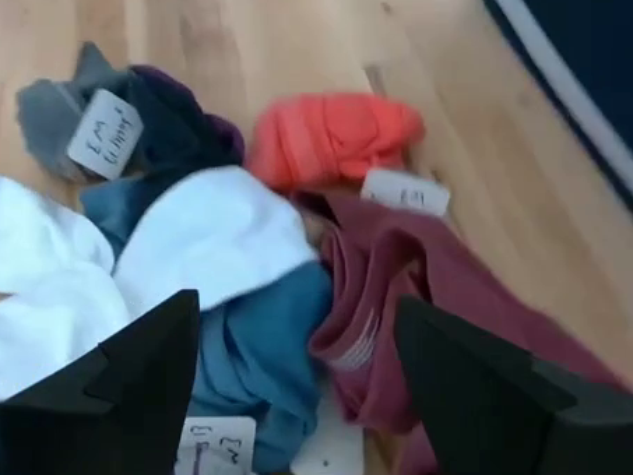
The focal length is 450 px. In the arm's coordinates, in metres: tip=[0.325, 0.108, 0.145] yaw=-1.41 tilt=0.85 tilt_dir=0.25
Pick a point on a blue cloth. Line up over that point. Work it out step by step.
Blue cloth: pixel (257, 376)
Where the gripper would land: (303, 388)
Offset right in the picture ≈ -0.021 m
Offset up in the picture ≈ 0.004 m
Picture right, in the arm's axes = (cos(yaw), sin(yaw)) = (cos(-1.41), sin(-1.41)) = (0.160, -0.987)
Picture up, in the arm's axes = (-sin(yaw), cos(yaw)) = (0.987, 0.160)
Move = offset right × picture right + offset up × picture up = -0.021 × (0.160, -0.987) + 0.004 × (0.987, 0.160) = (0.001, 0.021) m
New position = tip + move = (0.325, 0.108) + (0.001, 0.021) = (0.326, 0.129) m
Distance to move = √(0.001² + 0.021²) = 0.021 m
Lined up already (within 0.02 m)? 0.021 ≥ 0.02, so no
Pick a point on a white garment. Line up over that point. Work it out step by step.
White garment: pixel (46, 324)
Where the gripper would land: (303, 388)
Offset right in the picture ≈ -0.125 m
Offset up in the picture ≈ 0.030 m
Picture right, in the arm's axes = (cos(yaw), sin(yaw)) = (cos(-1.41), sin(-1.41)) = (0.160, -0.987)
Picture up, in the arm's axes = (-sin(yaw), cos(yaw)) = (0.987, 0.160)
Move = offset right × picture right + offset up × picture up = -0.125 × (0.160, -0.987) + 0.030 × (0.987, 0.160) = (0.010, 0.128) m
New position = tip + move = (0.325, 0.108) + (0.010, 0.128) = (0.335, 0.236) m
Distance to move = √(0.010² + 0.128²) = 0.128 m
Lined up already (within 0.02 m)? 0.128 ≥ 0.02, so no
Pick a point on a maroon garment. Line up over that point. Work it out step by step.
Maroon garment: pixel (393, 253)
Where the gripper would land: (303, 388)
Offset right in the picture ≈ 0.045 m
Offset up in the picture ≈ 0.060 m
Picture right, in the arm's axes = (cos(yaw), sin(yaw)) = (cos(-1.41), sin(-1.41)) = (0.160, -0.987)
Picture up, in the arm's axes = (-sin(yaw), cos(yaw)) = (0.987, 0.160)
Move = offset right × picture right + offset up × picture up = 0.045 × (0.160, -0.987) + 0.060 × (0.987, 0.160) = (0.066, -0.035) m
New position = tip + move = (0.325, 0.108) + (0.066, -0.035) = (0.391, 0.073) m
Distance to move = √(0.066² + (-0.035)²) = 0.075 m
Lined up already (within 0.02 m)? 0.075 ≥ 0.02, so no
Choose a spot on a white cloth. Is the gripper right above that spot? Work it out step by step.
White cloth: pixel (217, 240)
Where the gripper would land: (303, 388)
Offset right in the picture ≈ -0.039 m
Offset up in the picture ≈ 0.067 m
Picture right, in the arm's axes = (cos(yaw), sin(yaw)) = (cos(-1.41), sin(-1.41)) = (0.160, -0.987)
Picture up, in the arm's axes = (-sin(yaw), cos(yaw)) = (0.987, 0.160)
Move = offset right × picture right + offset up × picture up = -0.039 × (0.160, -0.987) + 0.067 × (0.987, 0.160) = (0.060, 0.049) m
New position = tip + move = (0.325, 0.108) + (0.060, 0.049) = (0.385, 0.157) m
Distance to move = √(0.060² + 0.049²) = 0.077 m
Lined up (within 0.02 m)? 0.077 ≥ 0.02, so no
